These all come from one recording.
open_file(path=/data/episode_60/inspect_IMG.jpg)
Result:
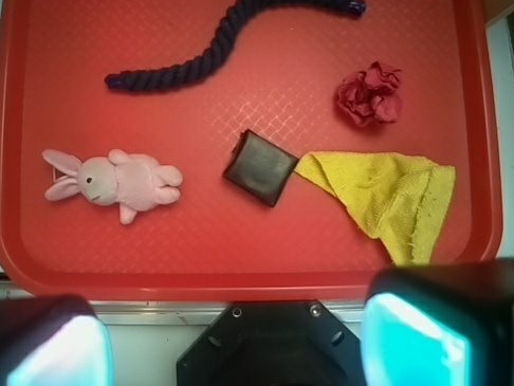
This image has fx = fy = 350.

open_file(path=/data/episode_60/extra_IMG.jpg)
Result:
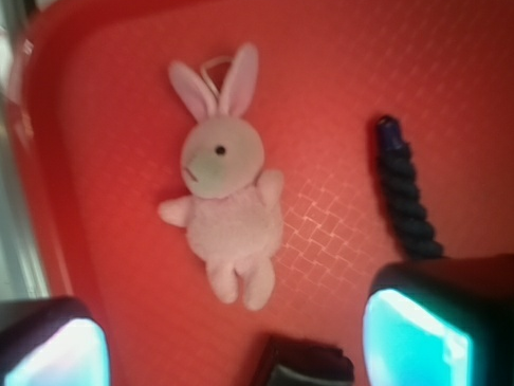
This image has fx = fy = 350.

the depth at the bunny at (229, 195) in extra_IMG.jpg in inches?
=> 5.4 inches
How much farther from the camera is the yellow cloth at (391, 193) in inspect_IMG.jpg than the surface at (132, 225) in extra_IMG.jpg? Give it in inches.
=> 4.3 inches
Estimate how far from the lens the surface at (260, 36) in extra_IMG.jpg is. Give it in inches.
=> 6.2 inches
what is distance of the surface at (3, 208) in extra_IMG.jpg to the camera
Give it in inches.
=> 5.8 inches
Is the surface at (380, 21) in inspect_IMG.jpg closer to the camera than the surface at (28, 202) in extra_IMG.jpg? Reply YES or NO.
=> NO
